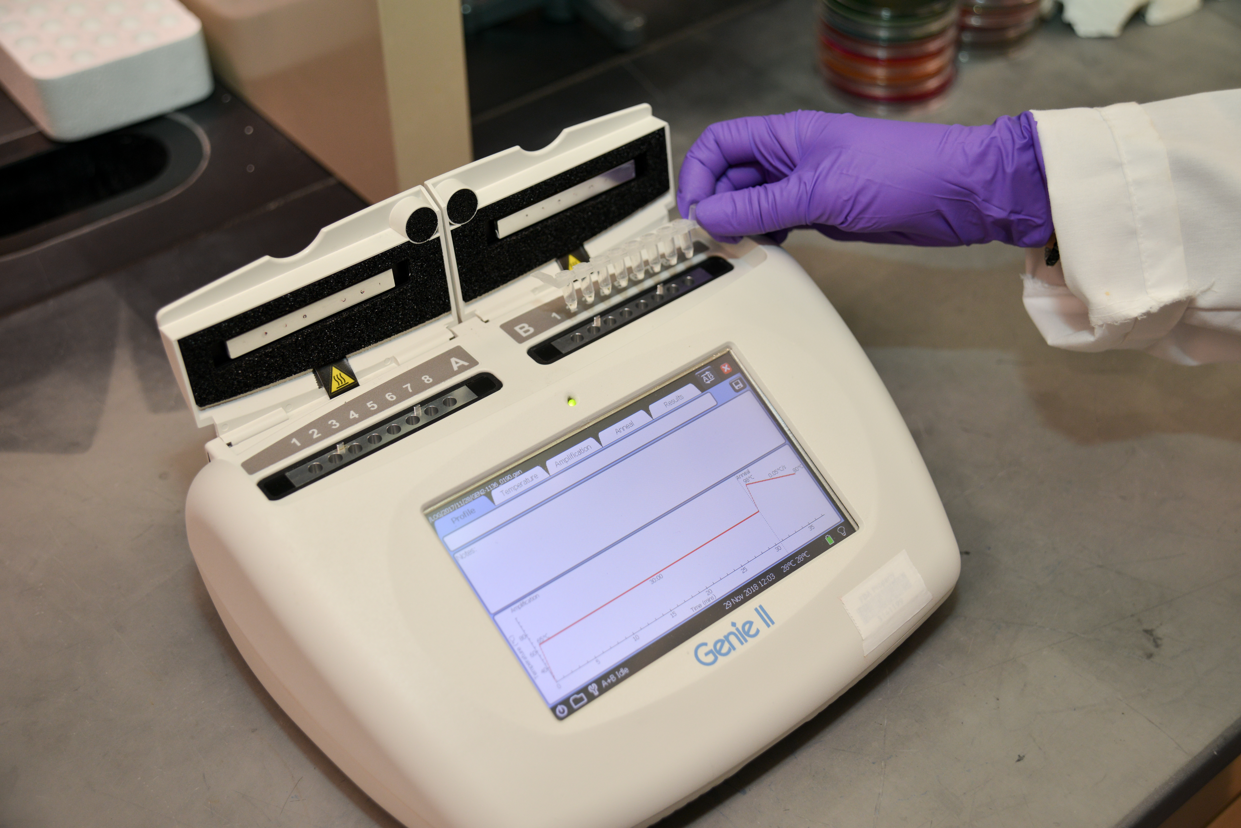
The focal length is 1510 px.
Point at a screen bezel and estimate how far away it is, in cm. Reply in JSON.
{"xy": [706, 611], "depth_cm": 64.3}
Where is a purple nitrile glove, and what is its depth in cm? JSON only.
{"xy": [870, 179], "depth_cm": 73.0}
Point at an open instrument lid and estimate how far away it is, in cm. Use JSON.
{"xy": [308, 310], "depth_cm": 65.5}
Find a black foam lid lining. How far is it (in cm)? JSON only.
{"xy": [321, 333], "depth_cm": 66.1}
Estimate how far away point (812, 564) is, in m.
0.661
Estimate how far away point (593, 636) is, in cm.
62.8
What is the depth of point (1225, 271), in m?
0.702
